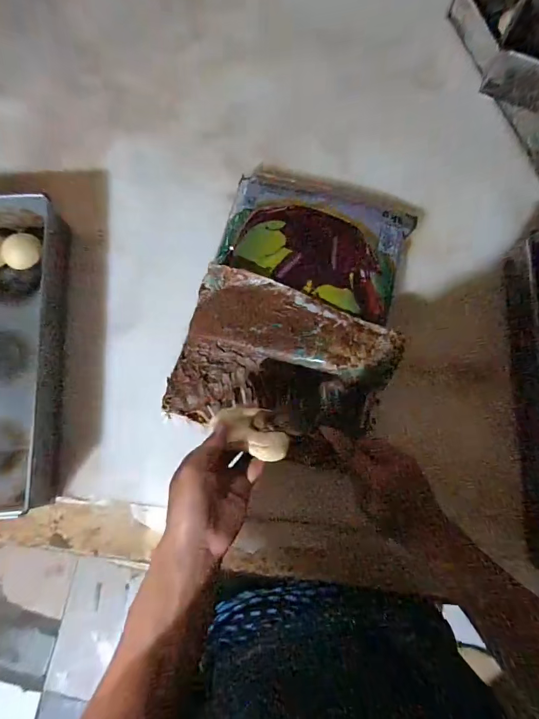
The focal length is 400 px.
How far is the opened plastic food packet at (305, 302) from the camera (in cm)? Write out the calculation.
Edges: (293, 174), (205, 425)
Actual size ≈ 35.3 cm
Size in the image = sqrt((293 - 205)^2 + (425 - 174)^2) = 266 px
Distance from the camera = focal length * actual size / size in the image = 400 * 35.3 / 266 = 53.1 cm
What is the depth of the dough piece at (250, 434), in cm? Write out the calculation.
Edges: (221, 410), (284, 458)
Actual size ≈ 8.4 cm
Size in the image = sqrt((284 - 221)^2 + (458 - 410)^2) = 79 px
Distance from the camera = focal length * actual size / size in the image = 400 * 8.4 / 79 = 42.5 cm
